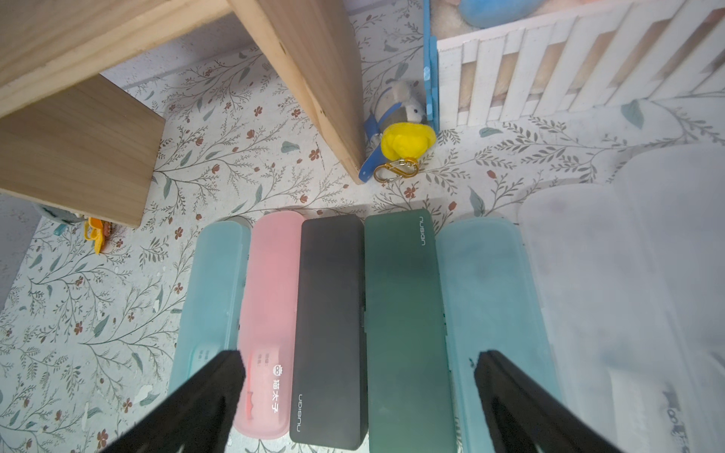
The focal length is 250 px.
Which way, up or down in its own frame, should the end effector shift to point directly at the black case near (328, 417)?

Down

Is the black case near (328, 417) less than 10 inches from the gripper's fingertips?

Yes

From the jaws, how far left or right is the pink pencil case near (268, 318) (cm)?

11 centimetres to the left

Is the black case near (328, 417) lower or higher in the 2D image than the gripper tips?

Lower

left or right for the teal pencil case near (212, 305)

Left

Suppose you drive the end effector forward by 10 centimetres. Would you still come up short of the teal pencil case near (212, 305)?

Yes

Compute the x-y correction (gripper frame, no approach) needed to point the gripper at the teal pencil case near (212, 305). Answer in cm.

18 centimetres to the left, 13 centimetres down

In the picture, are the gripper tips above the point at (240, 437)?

Yes

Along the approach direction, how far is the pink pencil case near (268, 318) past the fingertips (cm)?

About 15 centimetres

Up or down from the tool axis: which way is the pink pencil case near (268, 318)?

Down

